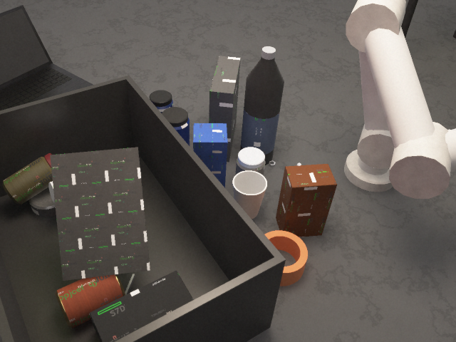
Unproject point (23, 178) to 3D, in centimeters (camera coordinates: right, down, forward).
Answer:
(-43.6, 1.6, 96.7)

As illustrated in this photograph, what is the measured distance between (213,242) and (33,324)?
36.9 centimetres

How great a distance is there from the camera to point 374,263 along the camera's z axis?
0.973 m

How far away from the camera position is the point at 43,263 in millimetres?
932

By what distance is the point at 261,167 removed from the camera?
105.7cm

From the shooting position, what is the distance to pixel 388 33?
0.866 m

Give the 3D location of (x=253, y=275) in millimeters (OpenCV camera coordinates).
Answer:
(38, 157, 681)

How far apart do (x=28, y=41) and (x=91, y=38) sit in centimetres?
25.9

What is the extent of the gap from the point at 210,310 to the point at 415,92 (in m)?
0.539

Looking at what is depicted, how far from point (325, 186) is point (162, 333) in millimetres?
445

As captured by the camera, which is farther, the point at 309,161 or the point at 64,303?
the point at 309,161

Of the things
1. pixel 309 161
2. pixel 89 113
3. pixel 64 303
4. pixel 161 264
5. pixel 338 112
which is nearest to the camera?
pixel 64 303

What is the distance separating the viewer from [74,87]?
1375mm

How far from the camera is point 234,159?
1.192 metres

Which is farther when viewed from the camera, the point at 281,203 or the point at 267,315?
the point at 281,203

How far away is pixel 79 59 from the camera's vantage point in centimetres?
151.3

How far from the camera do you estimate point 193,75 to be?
4.841ft
